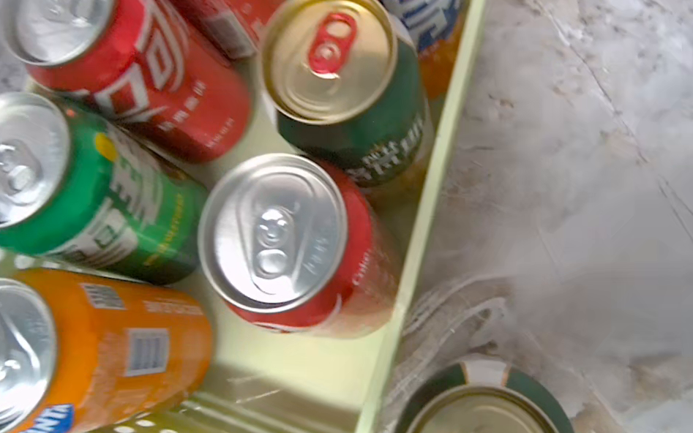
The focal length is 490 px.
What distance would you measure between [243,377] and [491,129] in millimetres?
198

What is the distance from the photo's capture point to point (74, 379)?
199 millimetres

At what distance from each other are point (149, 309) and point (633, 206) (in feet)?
0.839

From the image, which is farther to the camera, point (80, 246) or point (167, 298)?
point (167, 298)

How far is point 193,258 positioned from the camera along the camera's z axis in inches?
11.67

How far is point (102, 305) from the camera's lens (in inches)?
8.57

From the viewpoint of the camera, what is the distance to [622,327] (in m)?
0.244

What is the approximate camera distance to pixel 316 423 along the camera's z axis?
0.900ft

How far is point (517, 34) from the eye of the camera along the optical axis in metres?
0.295

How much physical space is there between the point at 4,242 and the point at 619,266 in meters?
0.286

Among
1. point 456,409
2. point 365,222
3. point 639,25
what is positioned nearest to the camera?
point 456,409

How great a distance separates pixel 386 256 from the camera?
0.696 feet

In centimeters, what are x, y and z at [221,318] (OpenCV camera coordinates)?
(-7.2, 5.7, 30.4)

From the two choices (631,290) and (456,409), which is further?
(631,290)

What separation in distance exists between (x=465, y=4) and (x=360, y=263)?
144 mm

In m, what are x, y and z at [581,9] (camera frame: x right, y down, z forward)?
(0.145, -0.118, 0.287)

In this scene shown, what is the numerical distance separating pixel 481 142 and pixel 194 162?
0.175 metres

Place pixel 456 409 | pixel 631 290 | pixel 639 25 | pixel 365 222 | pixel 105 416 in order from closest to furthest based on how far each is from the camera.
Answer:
pixel 456 409 → pixel 365 222 → pixel 105 416 → pixel 631 290 → pixel 639 25

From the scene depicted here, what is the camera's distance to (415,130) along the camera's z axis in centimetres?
20.9

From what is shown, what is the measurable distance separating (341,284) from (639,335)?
173 millimetres

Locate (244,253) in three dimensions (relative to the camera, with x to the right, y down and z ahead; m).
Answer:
(-0.035, 0.012, 0.183)

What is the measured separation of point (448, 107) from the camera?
0.208 meters

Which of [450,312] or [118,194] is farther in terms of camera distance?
[450,312]
